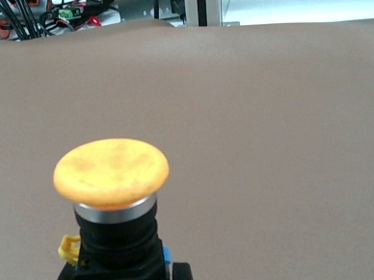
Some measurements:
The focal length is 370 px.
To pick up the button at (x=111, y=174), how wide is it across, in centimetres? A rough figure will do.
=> Roughly 4 centimetres.
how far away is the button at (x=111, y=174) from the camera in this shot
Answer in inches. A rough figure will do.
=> Roughly 5 inches.
